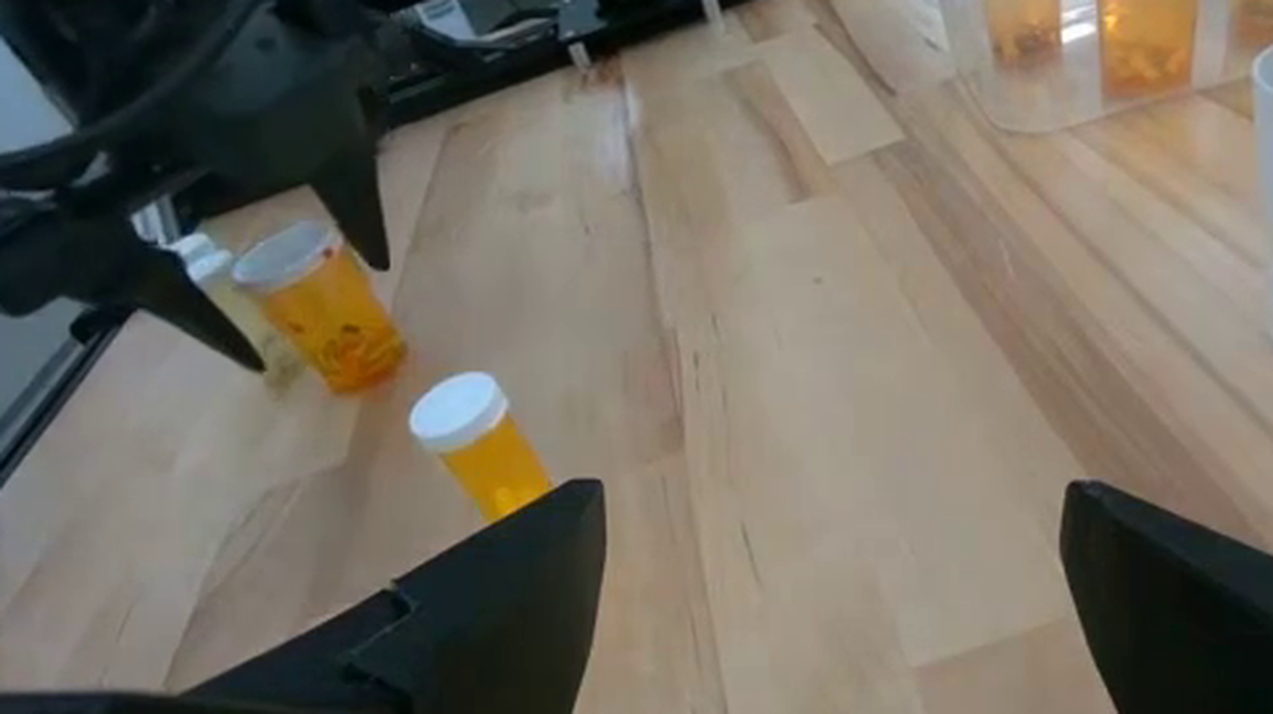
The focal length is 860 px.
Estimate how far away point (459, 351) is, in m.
0.383
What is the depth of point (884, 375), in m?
0.291
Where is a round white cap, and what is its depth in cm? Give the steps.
Position in the image: (462, 409)
Edge pixels: (418, 437), (497, 385)
Apparent size = sqrt((497 - 418)^2 + (437 - 385)^2) = 95 px
Physical size ≈ 2.5 cm
Distance = focal length * physical size / apparent size = 860 * 2.5 / 95 = 22.6 cm
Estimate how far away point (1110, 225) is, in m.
0.319
